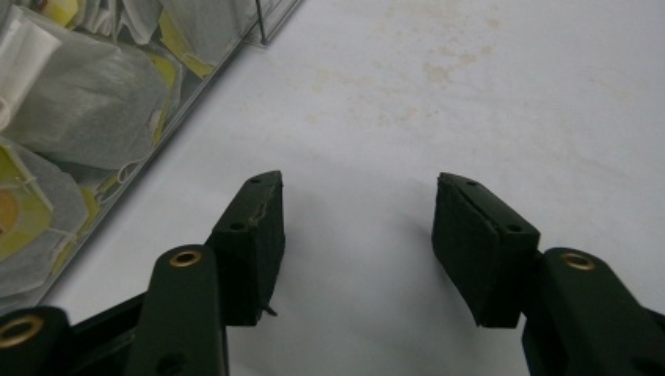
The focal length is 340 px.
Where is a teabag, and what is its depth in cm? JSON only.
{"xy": [87, 119], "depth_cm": 9.4}
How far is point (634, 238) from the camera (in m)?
0.113
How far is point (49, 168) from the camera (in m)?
0.086
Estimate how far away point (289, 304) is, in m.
0.090
